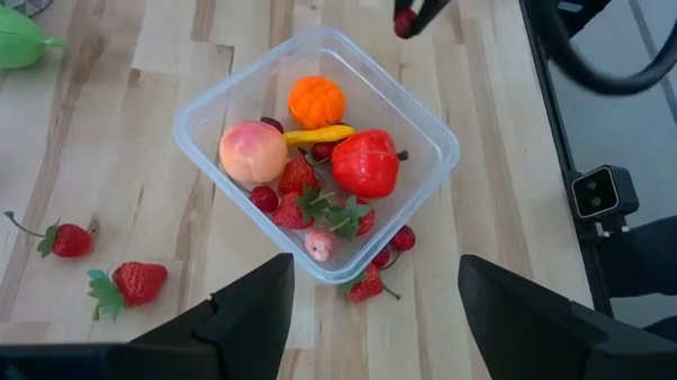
Suppose a pointer is wrongly resting on the strawberry at (65,242) instead of the large red fruit at (366,161). To fix it, should it slide right or left in the picture?
Answer: right
If the gripper moves right in the camera's view, relative to the strawberry at (65,242) is it heading toward it or away from it?
Answer: away from it
